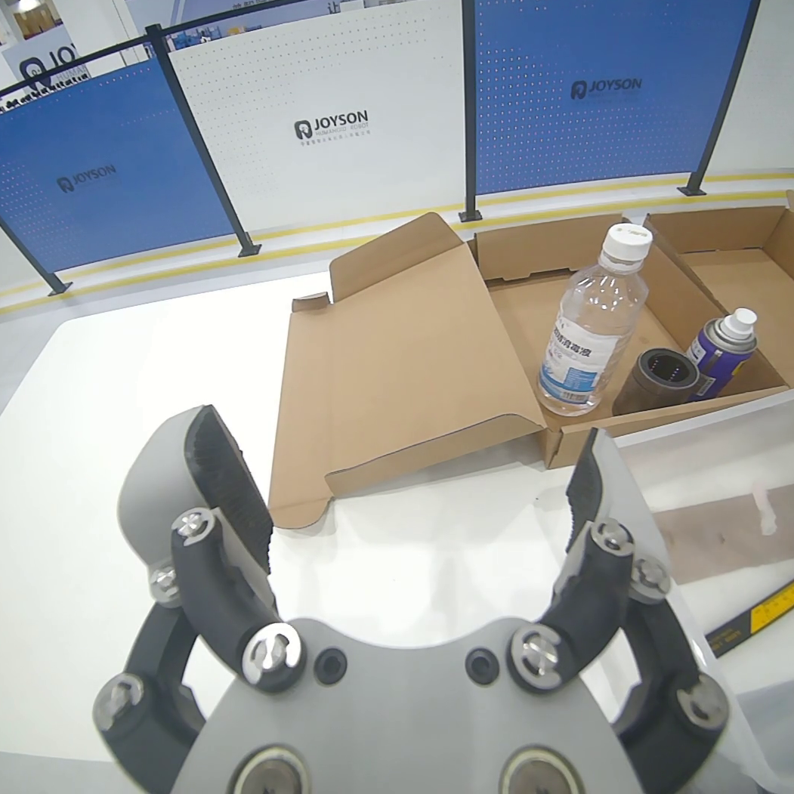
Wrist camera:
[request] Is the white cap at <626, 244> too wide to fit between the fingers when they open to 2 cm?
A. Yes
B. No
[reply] A. Yes
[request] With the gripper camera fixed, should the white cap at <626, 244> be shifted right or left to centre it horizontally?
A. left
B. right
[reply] A. left
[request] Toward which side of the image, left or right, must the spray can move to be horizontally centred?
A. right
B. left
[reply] B. left
